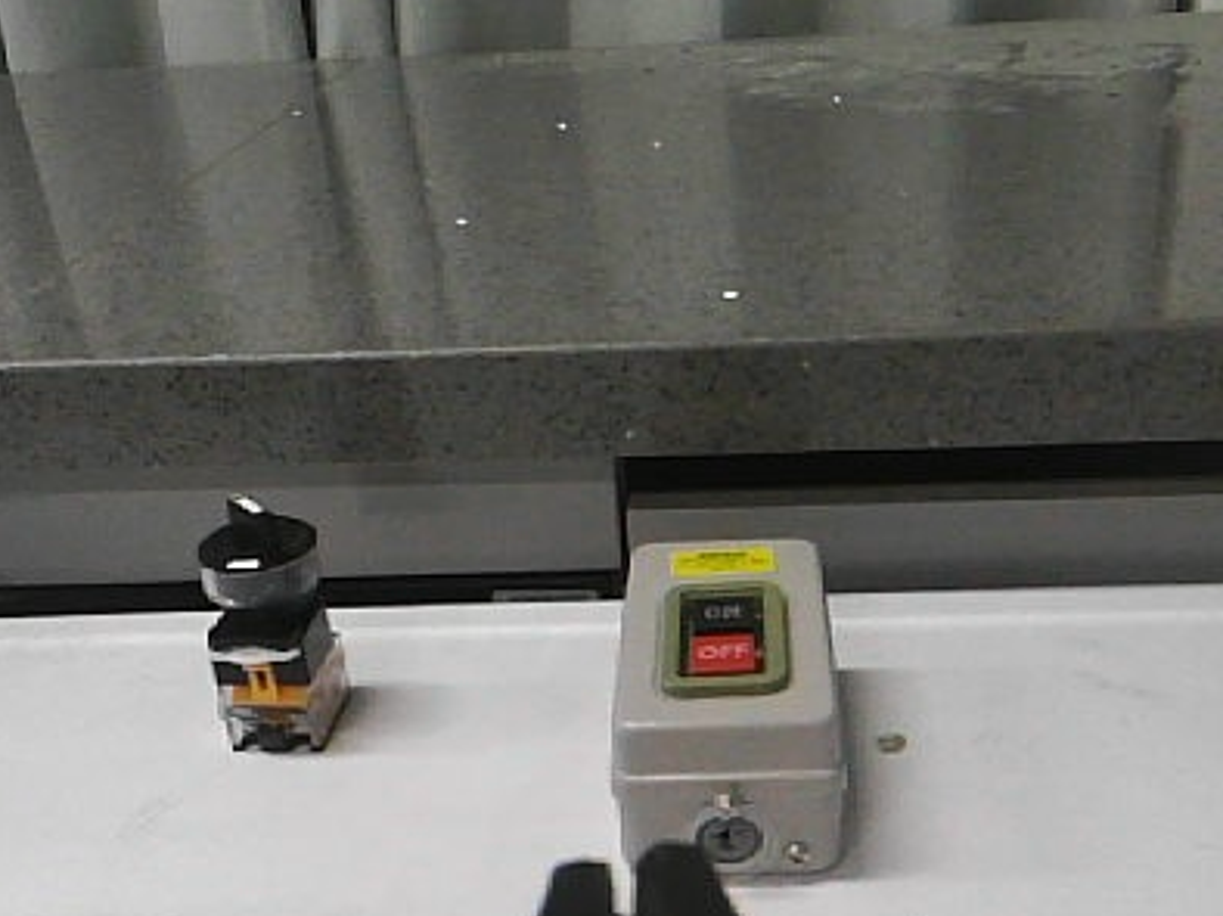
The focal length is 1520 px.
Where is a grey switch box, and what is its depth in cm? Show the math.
Location: (724, 728)
Edges: (616, 707), (836, 707)
Apparent span = 836 - 616 = 220 px
Physical span: about 5.5 cm
Depth = focal length * physical span / apparent span = 1520 * 5.5 / 220 = 38.0 cm
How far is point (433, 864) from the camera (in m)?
0.412
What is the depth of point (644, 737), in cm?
37.7
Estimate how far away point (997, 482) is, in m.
0.511
